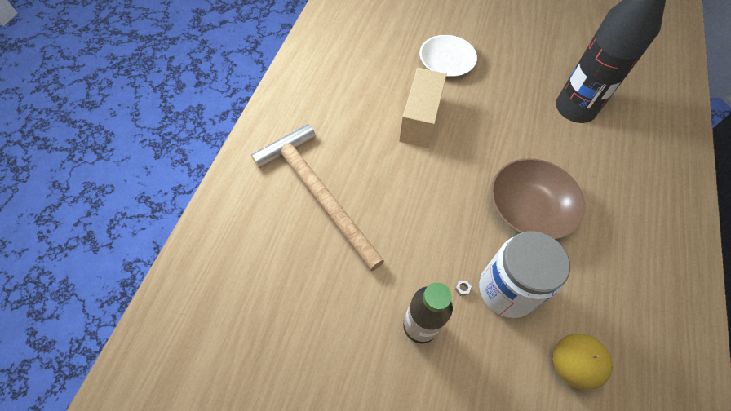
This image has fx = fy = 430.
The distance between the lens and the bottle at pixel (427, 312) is 48.7cm.
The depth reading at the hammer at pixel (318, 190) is 67.2cm.
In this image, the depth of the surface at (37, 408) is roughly 111.3cm.
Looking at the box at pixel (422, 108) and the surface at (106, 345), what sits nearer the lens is the surface at (106, 345).
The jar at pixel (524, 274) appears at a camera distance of 51.3cm.
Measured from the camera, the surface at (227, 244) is 65.4cm away.
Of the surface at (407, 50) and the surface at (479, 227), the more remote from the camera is the surface at (407, 50).
